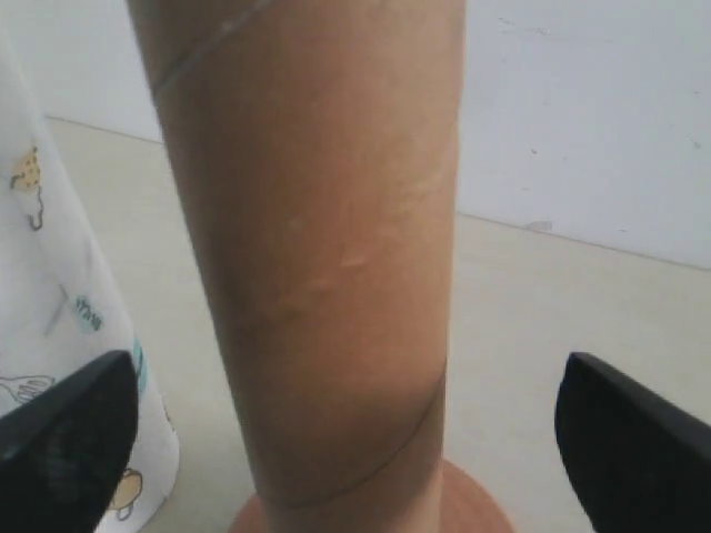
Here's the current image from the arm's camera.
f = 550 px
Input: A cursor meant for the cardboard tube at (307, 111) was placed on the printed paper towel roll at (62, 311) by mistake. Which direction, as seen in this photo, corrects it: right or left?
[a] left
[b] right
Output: b
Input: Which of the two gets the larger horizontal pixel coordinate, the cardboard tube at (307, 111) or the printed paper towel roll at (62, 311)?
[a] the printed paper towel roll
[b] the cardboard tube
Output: b
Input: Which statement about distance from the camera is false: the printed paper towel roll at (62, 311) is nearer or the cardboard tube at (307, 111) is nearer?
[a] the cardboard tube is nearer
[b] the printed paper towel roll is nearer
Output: b
